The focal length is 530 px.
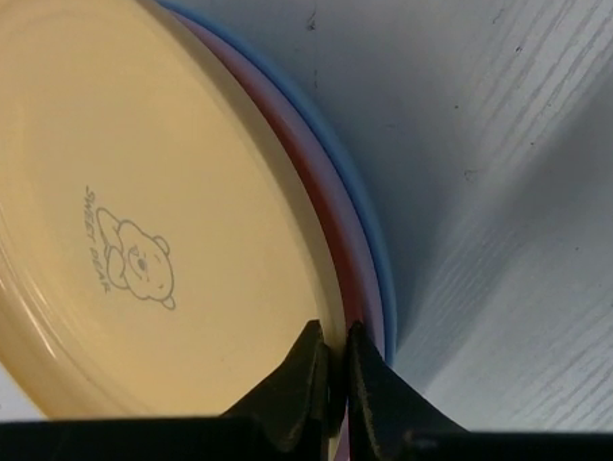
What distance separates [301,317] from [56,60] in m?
0.110

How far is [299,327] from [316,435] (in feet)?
0.247

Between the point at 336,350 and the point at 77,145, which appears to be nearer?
the point at 336,350

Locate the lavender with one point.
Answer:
(351, 241)

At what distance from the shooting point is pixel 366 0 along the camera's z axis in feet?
0.508

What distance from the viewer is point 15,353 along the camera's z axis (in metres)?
0.232

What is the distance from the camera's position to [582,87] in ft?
0.423

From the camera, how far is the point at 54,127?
18.6 cm

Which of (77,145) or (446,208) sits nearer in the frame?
(446,208)

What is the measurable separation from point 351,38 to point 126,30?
63 mm

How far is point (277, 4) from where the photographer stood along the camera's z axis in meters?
0.173

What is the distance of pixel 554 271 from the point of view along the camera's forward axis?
5.84 inches

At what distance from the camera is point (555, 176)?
14.0 cm

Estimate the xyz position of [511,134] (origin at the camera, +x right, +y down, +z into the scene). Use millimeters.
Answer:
(56, -26, 143)

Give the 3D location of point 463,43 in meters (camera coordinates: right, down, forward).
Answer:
(0.043, -0.050, 0.143)

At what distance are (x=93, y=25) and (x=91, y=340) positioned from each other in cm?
12.9

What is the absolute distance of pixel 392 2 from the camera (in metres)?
0.151

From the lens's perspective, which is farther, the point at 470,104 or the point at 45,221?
the point at 45,221

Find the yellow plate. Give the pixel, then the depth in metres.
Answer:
(103,193), 0.186 metres
